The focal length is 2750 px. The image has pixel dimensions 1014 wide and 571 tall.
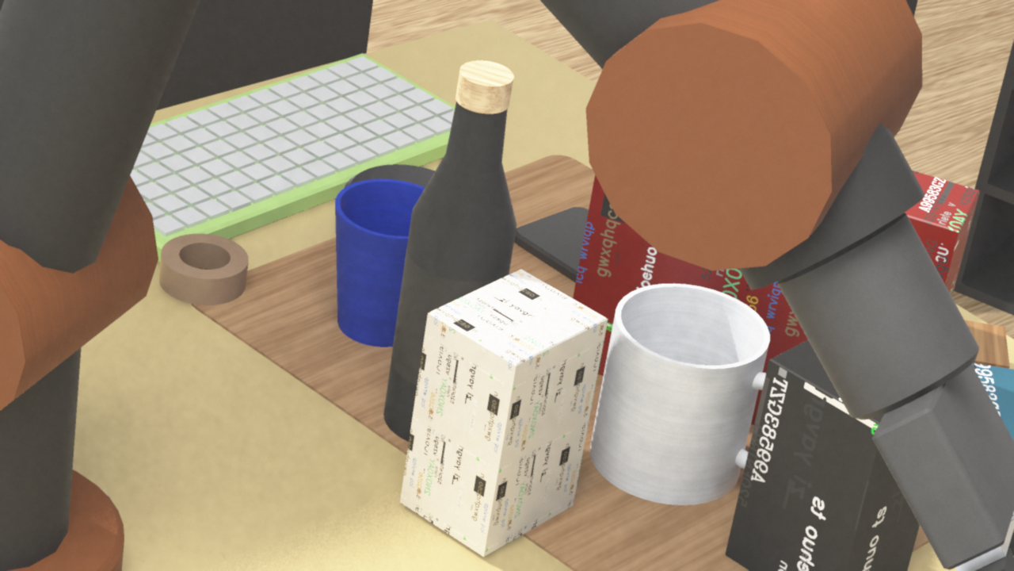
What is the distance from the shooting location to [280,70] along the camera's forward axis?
2191 mm

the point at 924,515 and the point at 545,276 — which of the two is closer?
the point at 924,515

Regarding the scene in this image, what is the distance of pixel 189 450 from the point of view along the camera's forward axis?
1.570 meters

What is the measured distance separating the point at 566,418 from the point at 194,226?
0.349 m

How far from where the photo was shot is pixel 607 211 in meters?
1.640

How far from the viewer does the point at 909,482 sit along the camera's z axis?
3.643ft

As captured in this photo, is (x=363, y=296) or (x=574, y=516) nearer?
(x=574, y=516)

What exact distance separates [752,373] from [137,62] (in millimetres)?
474

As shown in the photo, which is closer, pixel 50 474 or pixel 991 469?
pixel 991 469

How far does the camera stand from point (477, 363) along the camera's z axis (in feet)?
4.832

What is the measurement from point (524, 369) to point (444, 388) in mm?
56

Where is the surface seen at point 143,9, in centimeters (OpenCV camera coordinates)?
(-16.0, -12.1, 120.9)

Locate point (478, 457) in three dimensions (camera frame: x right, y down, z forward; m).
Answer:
(-0.015, 0.094, 1.495)

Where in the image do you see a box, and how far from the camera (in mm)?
(501, 410), 1471 mm

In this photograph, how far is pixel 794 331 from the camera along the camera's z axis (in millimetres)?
1631

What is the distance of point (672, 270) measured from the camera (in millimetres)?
1642

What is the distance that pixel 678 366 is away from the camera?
5.053 feet

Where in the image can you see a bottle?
(455, 228)

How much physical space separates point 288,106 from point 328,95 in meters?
0.035
